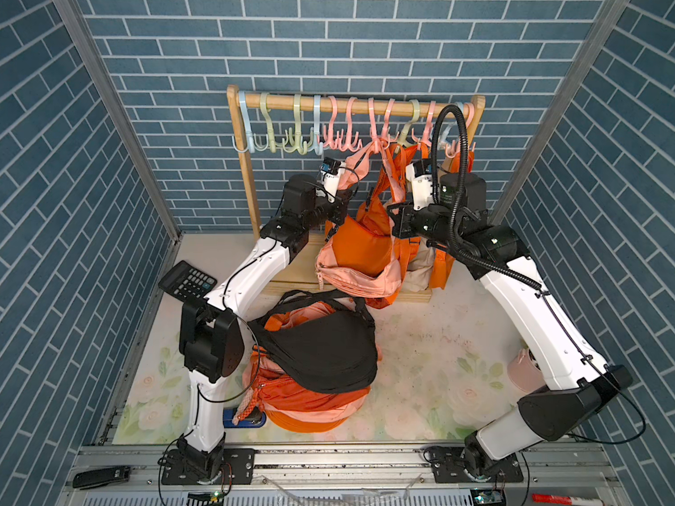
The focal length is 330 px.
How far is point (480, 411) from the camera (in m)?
0.84
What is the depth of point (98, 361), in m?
0.84
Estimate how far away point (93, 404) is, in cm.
82.1
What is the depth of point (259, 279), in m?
0.58
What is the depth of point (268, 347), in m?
0.78
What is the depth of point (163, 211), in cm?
115.8
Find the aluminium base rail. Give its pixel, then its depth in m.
(574, 485), 0.746 m
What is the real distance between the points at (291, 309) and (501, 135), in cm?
80.9
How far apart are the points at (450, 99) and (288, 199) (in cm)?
58.4
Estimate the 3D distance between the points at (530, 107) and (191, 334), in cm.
103.7
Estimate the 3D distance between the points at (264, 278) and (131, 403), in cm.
56.8
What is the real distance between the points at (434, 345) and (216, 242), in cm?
83.9
